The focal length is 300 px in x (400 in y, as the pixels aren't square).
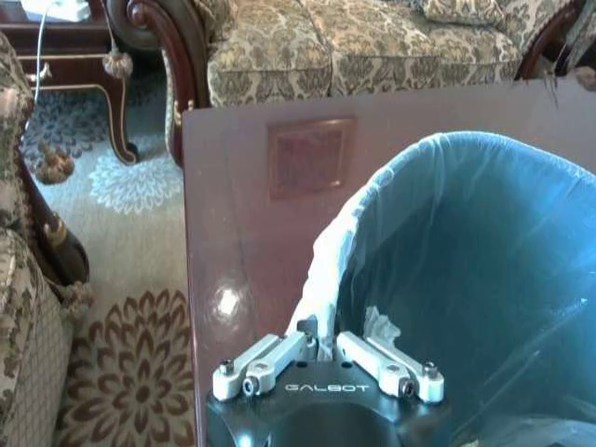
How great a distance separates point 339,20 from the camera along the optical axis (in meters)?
1.457

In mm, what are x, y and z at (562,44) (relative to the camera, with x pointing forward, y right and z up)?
(1667, 1446, 755)

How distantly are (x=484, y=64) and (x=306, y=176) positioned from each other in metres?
1.295

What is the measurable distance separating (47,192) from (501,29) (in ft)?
7.699

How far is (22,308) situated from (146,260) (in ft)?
1.793

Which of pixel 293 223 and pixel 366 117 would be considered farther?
pixel 366 117

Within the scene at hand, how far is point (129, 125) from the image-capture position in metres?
1.599

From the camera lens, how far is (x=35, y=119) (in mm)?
1568

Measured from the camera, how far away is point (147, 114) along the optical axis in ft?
5.471

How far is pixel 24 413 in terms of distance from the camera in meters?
0.684

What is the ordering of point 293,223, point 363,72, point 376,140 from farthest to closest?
point 363,72
point 376,140
point 293,223

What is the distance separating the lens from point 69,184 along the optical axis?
4.403 feet

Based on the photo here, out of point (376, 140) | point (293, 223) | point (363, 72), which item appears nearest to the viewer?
point (293, 223)

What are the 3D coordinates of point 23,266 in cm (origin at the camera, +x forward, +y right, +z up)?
(65.3, -60.7, -6.8)

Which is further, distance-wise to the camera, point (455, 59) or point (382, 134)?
point (455, 59)

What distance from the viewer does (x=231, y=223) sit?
2.105 ft

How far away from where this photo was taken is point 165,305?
108.2cm

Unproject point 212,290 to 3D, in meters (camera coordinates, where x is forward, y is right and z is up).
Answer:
(0.551, -0.163, -0.088)

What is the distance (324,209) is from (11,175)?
72.1 centimetres

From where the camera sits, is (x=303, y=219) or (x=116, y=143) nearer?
(x=303, y=219)

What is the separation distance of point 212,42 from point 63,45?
53.3 cm

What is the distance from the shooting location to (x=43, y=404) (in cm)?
75.9

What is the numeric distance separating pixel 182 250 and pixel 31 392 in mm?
575
